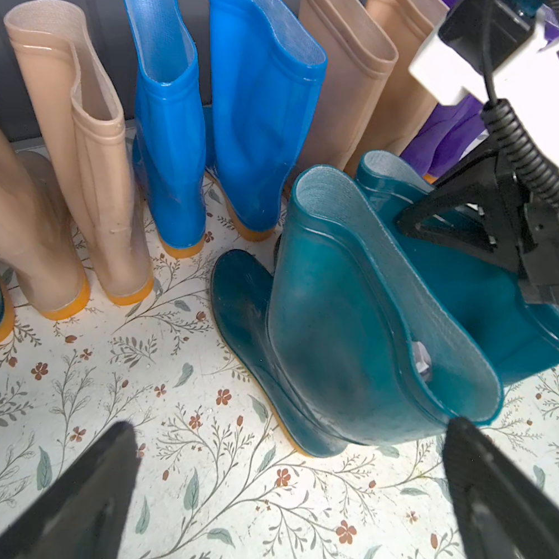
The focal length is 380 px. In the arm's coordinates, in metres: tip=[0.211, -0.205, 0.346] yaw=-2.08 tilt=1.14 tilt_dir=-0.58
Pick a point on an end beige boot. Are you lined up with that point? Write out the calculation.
End beige boot: pixel (404, 8)
Spot straight below the gripper: (237, 511)
Error right in the picture ≈ 0.142 m
Error up in the picture ≈ 0.411 m
Picture right, in the arm's axes = (cos(yaw), sin(yaw)) = (cos(-2.08), sin(-2.08)) = (-0.487, -0.873)
Picture up, in the arm's axes = (-sin(yaw), cos(yaw)) = (0.873, -0.487)
Move = error right × picture right + error up × picture up = 0.142 × (-0.487, -0.873) + 0.411 × (0.873, -0.487) = (0.290, -0.324) m
Goal = tip + move = (0.211, -0.205) + (0.290, -0.324) = (0.501, -0.529) m
Distance to move = √(0.290² + (-0.324)²) = 0.435 m
Lined up (within 0.02 m)? 0.435 ≥ 0.02, so no
